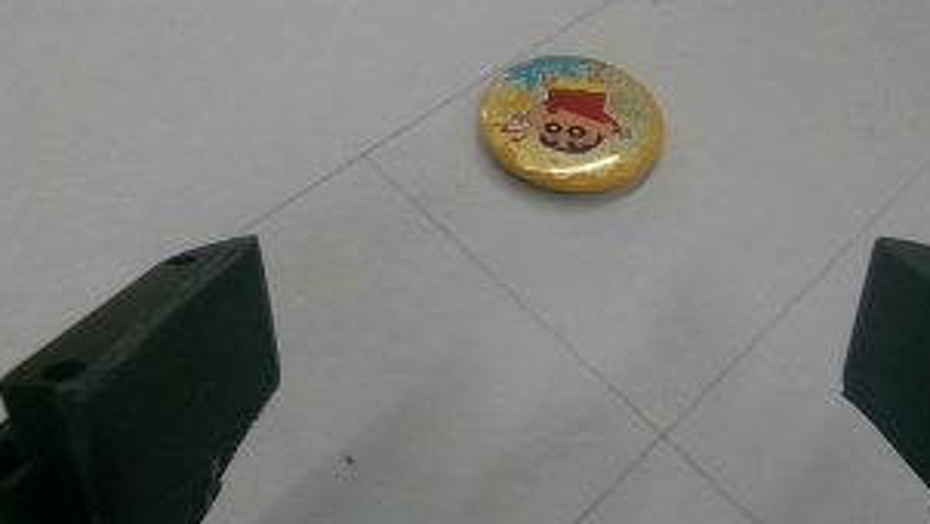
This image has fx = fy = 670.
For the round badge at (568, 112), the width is four centimetres.
